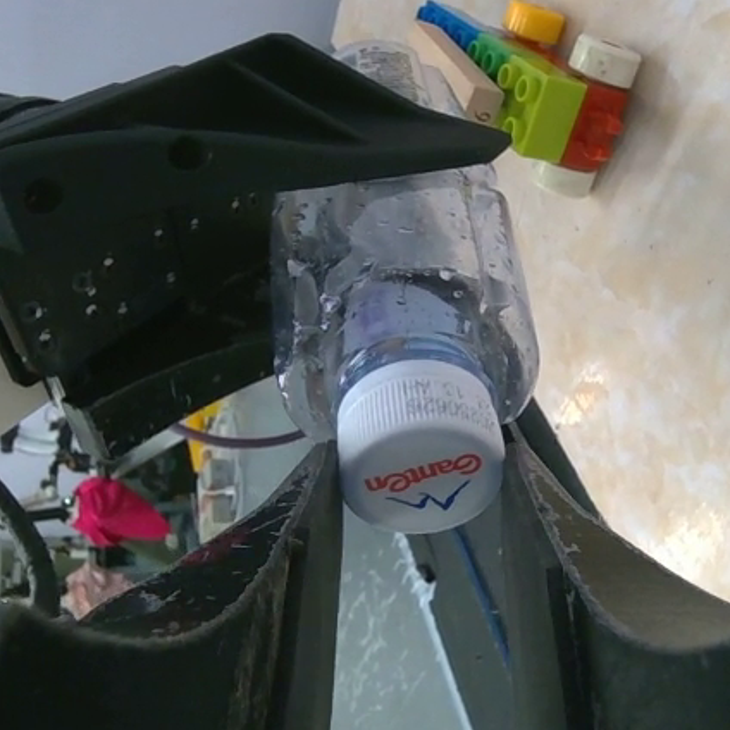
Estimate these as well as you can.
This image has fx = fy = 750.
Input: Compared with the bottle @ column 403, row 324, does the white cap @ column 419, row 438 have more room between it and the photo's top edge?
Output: yes
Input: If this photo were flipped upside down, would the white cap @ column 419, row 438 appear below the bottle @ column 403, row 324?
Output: no
